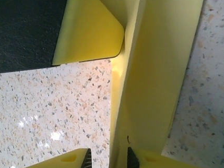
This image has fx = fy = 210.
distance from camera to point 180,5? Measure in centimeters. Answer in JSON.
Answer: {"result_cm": 9.3}
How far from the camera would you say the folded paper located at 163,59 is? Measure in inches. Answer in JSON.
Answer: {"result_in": 3.9}
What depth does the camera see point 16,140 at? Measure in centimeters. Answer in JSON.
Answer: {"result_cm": 19.9}
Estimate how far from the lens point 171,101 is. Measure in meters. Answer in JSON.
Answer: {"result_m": 0.099}
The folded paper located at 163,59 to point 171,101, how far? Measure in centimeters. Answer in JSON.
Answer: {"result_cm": 2.0}
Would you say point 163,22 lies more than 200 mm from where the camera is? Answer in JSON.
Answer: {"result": false}
